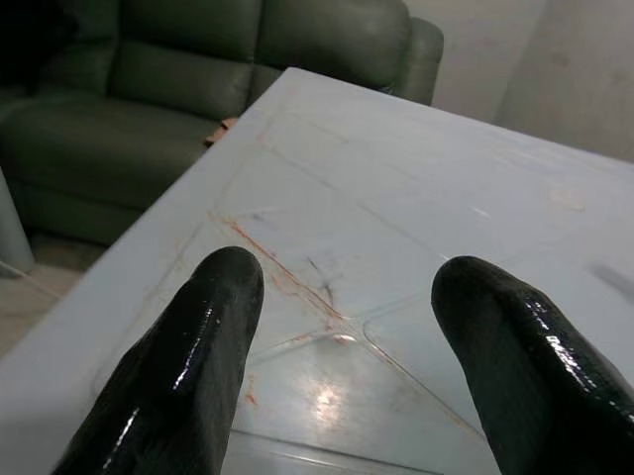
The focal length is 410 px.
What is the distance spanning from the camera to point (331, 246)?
0.261 metres

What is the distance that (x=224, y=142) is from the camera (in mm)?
371

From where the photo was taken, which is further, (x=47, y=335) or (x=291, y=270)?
(x=291, y=270)

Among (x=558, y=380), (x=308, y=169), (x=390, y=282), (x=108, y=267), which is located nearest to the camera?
(x=558, y=380)

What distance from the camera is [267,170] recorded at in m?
0.342

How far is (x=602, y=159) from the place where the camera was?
723 millimetres

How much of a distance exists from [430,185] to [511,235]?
93mm

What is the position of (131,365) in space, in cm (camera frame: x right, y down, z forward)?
(-3.0, 2.0, 6.2)

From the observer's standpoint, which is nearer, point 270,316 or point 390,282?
point 270,316

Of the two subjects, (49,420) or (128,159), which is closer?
(49,420)

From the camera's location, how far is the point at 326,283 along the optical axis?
0.742 ft

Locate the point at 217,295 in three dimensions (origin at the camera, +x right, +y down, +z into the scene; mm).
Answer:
(-20, 11, 77)

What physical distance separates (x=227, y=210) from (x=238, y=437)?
160 millimetres

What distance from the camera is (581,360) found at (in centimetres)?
6.3

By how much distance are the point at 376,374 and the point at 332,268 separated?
0.251 feet

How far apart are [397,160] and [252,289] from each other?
1.228 ft

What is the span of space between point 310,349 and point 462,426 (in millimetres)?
70

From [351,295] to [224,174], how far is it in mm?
153

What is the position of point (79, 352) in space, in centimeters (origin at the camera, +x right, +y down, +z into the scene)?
(-9.2, 4.4, 15.1)

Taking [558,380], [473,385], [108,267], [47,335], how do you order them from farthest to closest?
1. [108,267]
2. [47,335]
3. [473,385]
4. [558,380]

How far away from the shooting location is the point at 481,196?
40.8 centimetres

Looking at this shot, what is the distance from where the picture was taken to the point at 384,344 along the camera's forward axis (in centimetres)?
19.6

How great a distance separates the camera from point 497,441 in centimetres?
7.7
